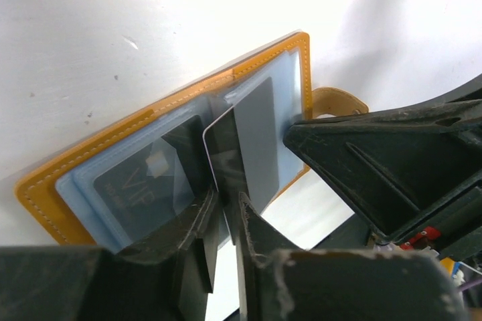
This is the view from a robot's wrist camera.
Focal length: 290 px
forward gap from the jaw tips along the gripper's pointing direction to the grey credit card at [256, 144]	0.03 m
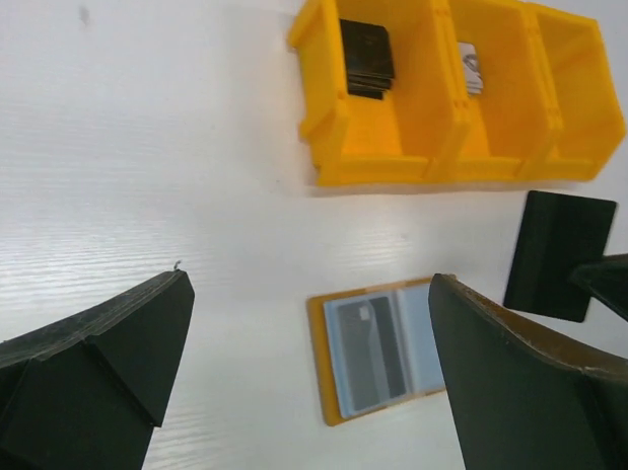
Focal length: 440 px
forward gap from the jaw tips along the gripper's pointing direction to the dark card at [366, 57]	0.32 m
